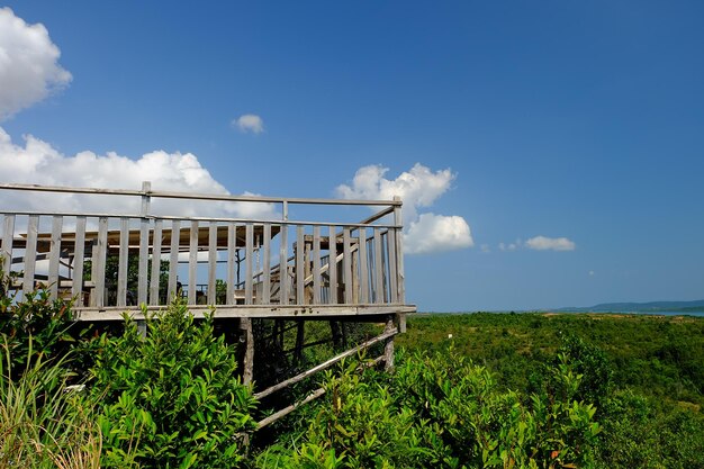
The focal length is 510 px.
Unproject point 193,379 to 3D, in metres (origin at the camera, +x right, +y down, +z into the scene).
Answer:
(-1.18, 1.08, 3.77)

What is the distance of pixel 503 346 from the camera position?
24.7 m

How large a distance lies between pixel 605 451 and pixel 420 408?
10073 mm

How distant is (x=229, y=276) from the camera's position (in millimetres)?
6480

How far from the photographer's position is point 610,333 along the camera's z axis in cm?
2639

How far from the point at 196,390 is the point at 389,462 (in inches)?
58.2

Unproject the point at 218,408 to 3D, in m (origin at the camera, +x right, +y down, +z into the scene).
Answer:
(-1.02, 1.34, 3.89)

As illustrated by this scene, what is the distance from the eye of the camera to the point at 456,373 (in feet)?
12.6

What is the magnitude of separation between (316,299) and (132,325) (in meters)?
3.03

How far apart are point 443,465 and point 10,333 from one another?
169 inches

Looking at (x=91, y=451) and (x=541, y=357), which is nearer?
(x=91, y=451)

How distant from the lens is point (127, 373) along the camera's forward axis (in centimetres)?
377

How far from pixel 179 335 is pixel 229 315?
261 centimetres

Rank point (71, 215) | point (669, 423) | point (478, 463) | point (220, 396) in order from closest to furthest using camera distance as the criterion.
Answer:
point (478, 463) → point (220, 396) → point (71, 215) → point (669, 423)

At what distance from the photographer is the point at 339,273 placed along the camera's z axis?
8086 millimetres

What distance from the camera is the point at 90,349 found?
5.16 meters

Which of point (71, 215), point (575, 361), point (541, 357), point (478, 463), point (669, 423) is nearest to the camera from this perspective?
point (478, 463)

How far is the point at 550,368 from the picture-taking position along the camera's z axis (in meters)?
4.66

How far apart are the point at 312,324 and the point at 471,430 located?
734 inches

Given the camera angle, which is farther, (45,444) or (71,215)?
(71,215)

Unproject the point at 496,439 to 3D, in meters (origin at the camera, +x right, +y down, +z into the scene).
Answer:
(0.91, 1.29, 3.19)

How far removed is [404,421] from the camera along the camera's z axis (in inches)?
126

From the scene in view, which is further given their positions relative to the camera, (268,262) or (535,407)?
(268,262)
